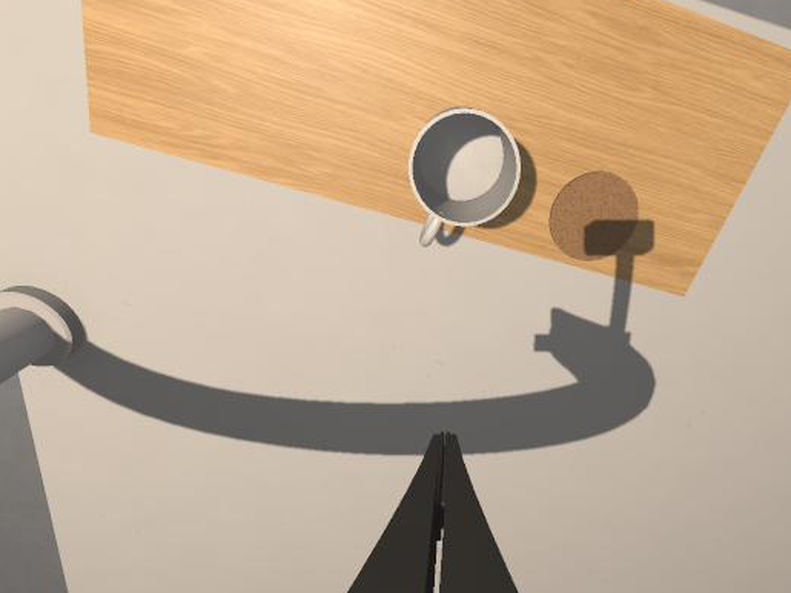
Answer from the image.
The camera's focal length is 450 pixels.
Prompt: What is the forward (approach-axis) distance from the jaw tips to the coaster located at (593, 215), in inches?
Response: 13.8 inches forward.

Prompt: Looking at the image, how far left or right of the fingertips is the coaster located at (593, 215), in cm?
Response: 13.6 centimetres right, roughly.

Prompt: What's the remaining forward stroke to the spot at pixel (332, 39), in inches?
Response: Roughly 13.3 inches.

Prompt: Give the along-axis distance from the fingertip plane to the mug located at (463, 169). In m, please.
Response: About 0.342 metres, forward only.

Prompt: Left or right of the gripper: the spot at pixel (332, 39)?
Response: I'm going with left.

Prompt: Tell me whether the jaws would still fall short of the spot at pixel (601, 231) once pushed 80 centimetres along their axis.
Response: no

